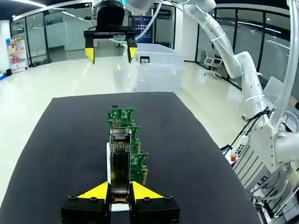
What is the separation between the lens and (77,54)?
4790 mm

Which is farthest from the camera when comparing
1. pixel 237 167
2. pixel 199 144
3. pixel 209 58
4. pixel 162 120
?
pixel 209 58

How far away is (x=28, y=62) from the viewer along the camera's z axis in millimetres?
4206

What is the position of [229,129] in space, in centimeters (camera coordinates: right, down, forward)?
(125.5, 23.0, 213.2)

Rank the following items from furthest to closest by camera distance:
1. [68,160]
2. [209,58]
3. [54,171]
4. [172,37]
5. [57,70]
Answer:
[172,37]
[209,58]
[57,70]
[68,160]
[54,171]

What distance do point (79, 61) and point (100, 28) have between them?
5.204 metres

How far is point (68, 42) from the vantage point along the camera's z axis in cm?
455.9

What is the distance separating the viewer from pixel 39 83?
9.863 feet

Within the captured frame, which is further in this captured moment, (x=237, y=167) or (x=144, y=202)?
(x=237, y=167)

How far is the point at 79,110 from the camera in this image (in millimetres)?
628

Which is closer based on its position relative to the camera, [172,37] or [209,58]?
[209,58]

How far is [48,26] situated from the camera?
157.41 inches

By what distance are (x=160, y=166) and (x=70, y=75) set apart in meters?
3.846

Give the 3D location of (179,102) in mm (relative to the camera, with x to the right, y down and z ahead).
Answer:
(158, -52, 787)

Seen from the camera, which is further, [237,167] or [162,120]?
[237,167]

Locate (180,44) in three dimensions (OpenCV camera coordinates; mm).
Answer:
(1209, -2508, 5213)

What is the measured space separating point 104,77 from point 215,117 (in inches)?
100.09

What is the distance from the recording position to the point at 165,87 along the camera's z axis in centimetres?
272.0

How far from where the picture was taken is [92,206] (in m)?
0.071

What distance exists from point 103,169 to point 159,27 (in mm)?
5788

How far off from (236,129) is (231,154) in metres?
1.741

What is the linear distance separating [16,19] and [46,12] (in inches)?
54.46

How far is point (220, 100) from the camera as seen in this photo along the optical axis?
3035 millimetres
